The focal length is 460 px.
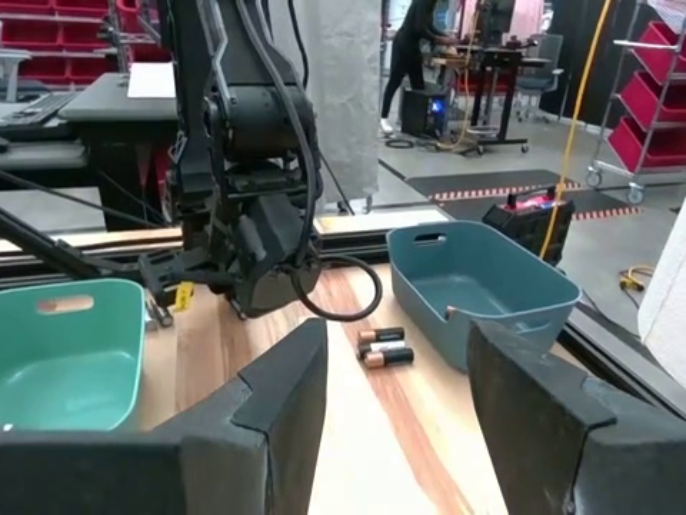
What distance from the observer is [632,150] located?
345.2 centimetres

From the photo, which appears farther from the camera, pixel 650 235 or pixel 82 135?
pixel 650 235

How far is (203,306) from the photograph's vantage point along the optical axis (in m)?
0.541

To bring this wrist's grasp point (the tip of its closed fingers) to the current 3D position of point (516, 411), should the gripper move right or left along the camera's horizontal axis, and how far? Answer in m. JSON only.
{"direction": "right", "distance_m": 0.018}

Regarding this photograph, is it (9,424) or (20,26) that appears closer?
(9,424)

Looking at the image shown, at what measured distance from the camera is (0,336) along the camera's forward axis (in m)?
0.404

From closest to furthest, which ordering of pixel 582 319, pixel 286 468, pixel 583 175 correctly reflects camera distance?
pixel 286 468, pixel 582 319, pixel 583 175

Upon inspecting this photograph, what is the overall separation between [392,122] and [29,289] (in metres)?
4.760

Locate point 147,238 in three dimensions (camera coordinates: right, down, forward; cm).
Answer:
(-28.0, -2.8, 66.5)

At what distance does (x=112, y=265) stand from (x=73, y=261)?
0.141 feet

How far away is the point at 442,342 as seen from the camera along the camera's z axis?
0.458 m

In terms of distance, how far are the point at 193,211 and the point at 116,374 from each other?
214 millimetres

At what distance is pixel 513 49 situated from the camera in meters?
4.204

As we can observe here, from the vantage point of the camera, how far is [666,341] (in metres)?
0.207

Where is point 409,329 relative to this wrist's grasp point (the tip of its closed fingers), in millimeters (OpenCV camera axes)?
(62, 62, 406)

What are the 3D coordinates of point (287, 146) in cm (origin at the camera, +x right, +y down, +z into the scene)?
(-4.1, -8.3, 34.8)

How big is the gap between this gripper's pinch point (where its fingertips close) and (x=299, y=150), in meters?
0.270

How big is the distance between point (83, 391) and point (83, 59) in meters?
4.173

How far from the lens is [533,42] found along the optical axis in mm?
4306

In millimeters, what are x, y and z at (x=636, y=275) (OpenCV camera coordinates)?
(1582, 97, 2446)

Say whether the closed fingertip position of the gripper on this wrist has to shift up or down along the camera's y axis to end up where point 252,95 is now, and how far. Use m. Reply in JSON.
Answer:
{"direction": "up", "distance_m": 0.133}

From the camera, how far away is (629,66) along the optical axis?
352.2cm

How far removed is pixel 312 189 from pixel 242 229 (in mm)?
62

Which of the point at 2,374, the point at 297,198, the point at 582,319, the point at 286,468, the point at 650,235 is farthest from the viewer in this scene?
the point at 650,235

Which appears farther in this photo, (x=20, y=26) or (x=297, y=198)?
(x=20, y=26)

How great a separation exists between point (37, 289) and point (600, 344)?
1.798ft

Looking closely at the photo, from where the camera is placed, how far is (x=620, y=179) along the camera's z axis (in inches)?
142.52
